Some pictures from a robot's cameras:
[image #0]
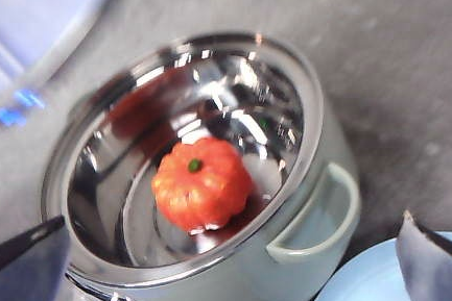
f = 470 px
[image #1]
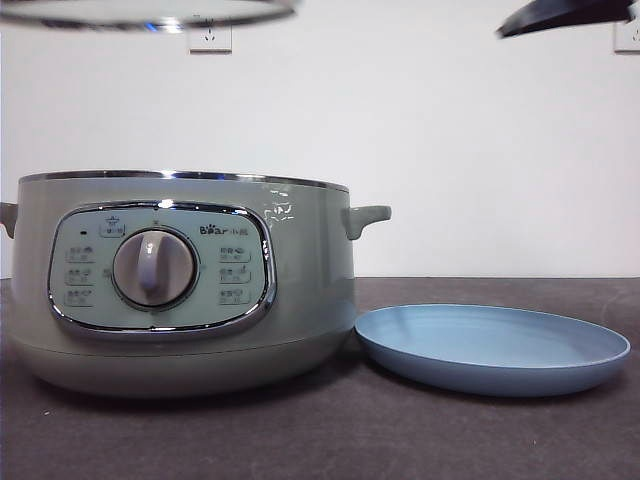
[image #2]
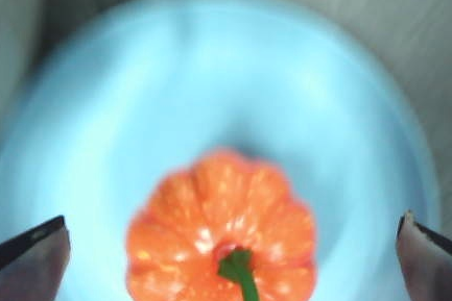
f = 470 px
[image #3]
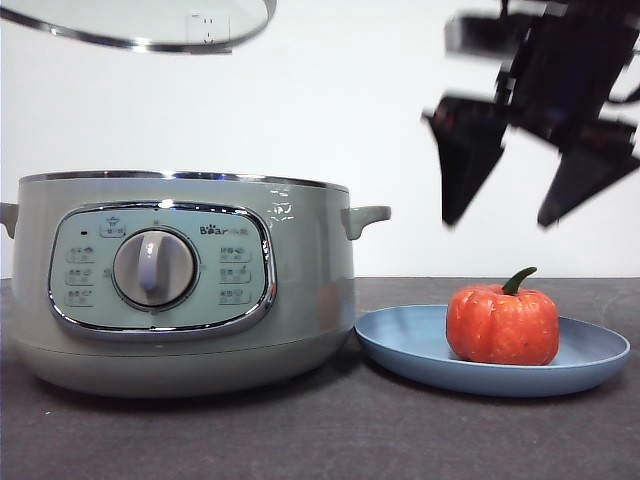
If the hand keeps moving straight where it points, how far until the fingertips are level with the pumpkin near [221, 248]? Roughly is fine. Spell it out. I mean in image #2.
thirty-two millimetres
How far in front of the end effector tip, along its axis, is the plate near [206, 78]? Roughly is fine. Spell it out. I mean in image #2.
one hundred nineteen millimetres
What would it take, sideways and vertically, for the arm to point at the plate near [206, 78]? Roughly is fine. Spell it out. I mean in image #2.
fourteen millimetres left and fourteen millimetres up
